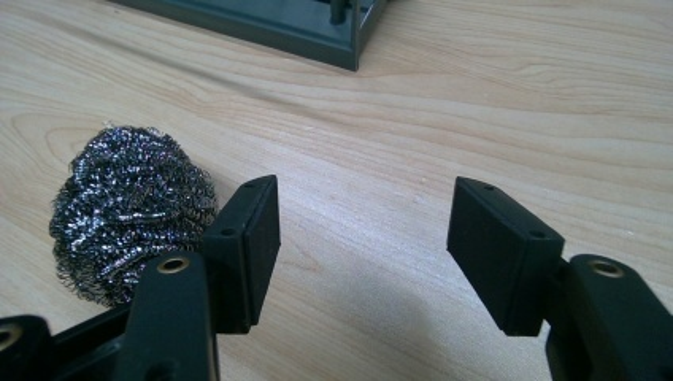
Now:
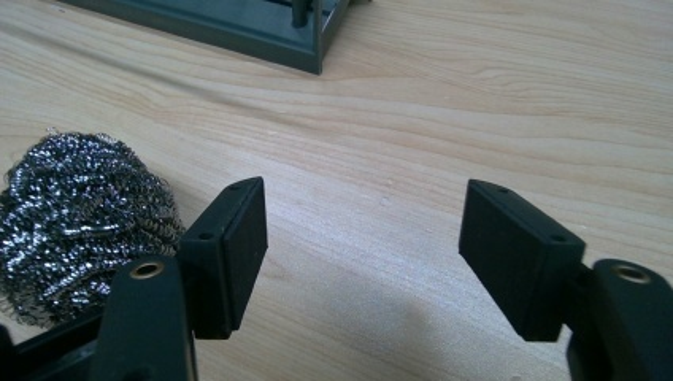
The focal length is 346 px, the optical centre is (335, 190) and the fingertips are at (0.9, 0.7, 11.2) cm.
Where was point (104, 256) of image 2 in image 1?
[152, 241]
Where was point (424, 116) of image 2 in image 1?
[462, 114]
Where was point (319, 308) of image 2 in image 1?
[349, 301]
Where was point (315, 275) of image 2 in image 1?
[346, 269]
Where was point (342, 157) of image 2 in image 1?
[376, 154]
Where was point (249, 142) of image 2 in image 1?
[286, 137]
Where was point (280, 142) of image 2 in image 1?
[315, 137]
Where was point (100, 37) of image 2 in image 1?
[150, 35]
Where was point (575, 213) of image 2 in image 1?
[622, 218]
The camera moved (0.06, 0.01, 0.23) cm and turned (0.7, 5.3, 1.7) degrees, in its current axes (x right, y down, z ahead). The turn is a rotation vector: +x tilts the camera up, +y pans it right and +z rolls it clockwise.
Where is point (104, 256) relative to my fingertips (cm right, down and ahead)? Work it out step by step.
In image 1: (152, 241)
Lens distortion: small
Corrected for the turn = (152, 241) rotated by (-0.7, -5.3, -1.7) degrees = (110, 255)
Shift in x = 110 − 104 = 6 px, too small to triangulate
Depth ≈ 9.4 cm
Right of the camera = (x − centre x) × depth / focal length = (104 − 335) × 9.4 / 346 = -6.3 cm
Down from the camera = (y − centre y) × depth / focal length = (256 − 190) × 9.4 / 346 = 1.8 cm
Offset = (right, down, depth) − fingertips = (-6.3, 1.8, 9.4) − (0.9, 0.7, 11.2) = (-7.2, 1.1, -1.8) cm
Between the fingers? no
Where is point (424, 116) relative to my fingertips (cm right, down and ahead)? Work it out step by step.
In image 1: (462, 114)
Lens distortion: small
Corrected for the turn = (462, 114) rotated by (-0.7, -5.3, -1.7) degrees = (424, 117)
Shift in y = 117 − 116 = 1 px, too small to triangulate
Depth ≈ 18.0 cm
Right of the camera = (x − centre x) × depth / focal length = (424 − 335) × 18.0 / 346 = 4.6 cm
Down from the camera = (y − centre y) × depth / focal length = (116 − 190) × 18.0 / 346 = -3.8 cm
Offset = (right, down, depth) − fingertips = (4.6, -3.8, 18.0) − (0.9, 0.7, 11.2) = (3.7, -4.5, 6.8) cm
Between the fingers? no
